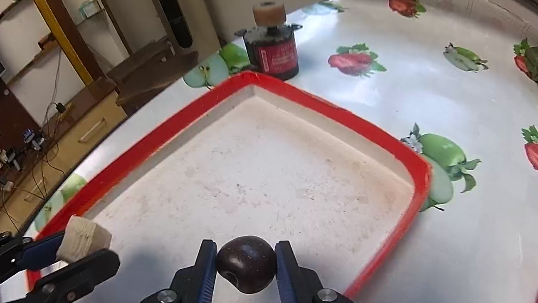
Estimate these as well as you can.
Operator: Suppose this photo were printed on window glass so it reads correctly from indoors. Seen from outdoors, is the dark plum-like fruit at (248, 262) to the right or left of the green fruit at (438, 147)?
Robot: Right
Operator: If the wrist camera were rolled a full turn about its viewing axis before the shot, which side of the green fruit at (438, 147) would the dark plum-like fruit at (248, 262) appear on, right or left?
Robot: Left
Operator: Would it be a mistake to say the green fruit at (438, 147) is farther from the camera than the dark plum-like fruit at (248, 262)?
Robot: No
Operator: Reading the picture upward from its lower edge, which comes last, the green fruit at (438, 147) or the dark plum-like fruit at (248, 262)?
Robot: The green fruit
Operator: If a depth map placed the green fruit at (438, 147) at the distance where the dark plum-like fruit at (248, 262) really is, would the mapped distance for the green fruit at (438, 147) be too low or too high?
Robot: Too low
